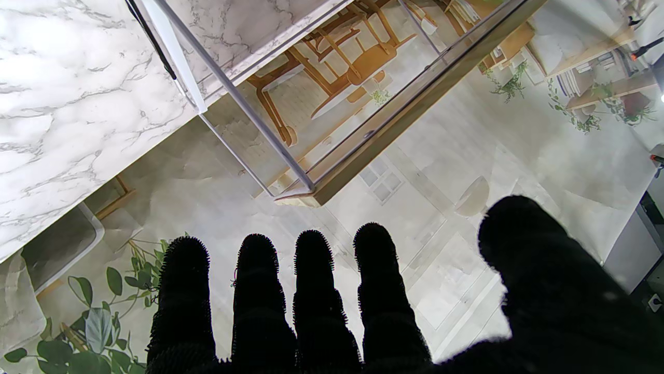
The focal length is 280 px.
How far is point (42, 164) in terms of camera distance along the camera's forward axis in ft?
0.906

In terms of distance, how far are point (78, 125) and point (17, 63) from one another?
0.335ft

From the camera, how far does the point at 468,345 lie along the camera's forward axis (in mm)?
710

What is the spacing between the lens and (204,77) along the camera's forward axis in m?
0.360

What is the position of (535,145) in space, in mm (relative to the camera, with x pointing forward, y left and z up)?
(876, -653, 137)

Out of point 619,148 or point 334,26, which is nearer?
point 334,26

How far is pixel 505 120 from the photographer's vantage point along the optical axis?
0.871 metres

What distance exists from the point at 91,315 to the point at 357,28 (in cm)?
89.9

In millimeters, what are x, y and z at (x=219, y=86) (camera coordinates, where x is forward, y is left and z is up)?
(398, 148, 145)

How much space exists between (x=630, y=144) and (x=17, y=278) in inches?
72.33

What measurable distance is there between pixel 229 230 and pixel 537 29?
1.156m

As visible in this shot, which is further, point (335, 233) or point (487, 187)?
point (487, 187)

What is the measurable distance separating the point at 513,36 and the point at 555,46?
0.187 meters

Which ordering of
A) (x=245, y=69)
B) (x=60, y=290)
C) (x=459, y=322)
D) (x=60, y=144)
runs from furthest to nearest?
(x=459, y=322), (x=60, y=290), (x=245, y=69), (x=60, y=144)

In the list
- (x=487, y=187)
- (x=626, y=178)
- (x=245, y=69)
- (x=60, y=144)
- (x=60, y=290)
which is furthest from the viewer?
(x=626, y=178)

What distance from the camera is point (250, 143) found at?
647mm

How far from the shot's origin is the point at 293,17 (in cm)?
39.9

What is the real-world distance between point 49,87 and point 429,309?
29.81 inches

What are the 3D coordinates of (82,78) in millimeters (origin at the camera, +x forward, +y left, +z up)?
(221, 192, 88)

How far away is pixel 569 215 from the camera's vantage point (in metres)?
0.863

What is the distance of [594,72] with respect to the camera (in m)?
1.030

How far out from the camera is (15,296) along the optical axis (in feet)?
1.757

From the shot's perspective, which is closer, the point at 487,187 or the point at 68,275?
the point at 68,275
